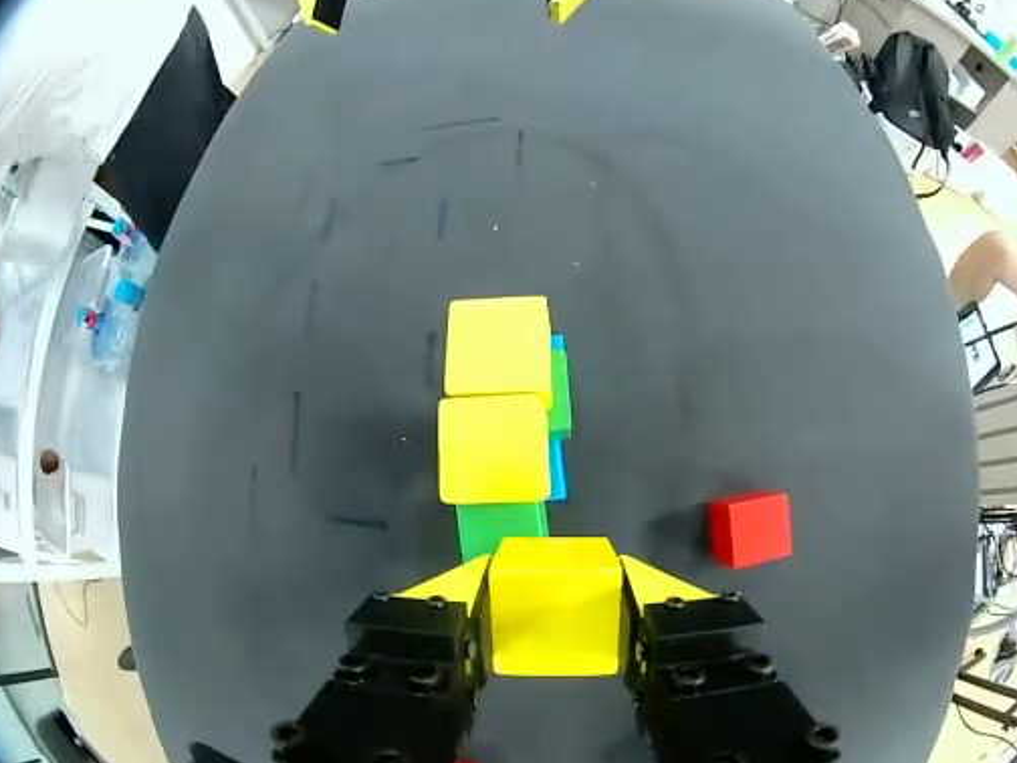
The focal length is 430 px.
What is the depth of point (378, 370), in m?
0.217
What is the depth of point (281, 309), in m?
0.228
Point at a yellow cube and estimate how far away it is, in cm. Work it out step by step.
Location: (497, 336)
Edges: (446, 352), (549, 352)
Size in the image = 549 - 446 = 103 px
True size ~ 3.1 cm
Depth = focal length * true size / size in the image = 430 * 3.1 / 103 = 12.9 cm
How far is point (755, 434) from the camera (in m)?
0.205
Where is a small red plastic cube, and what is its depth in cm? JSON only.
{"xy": [747, 523], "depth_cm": 16.8}
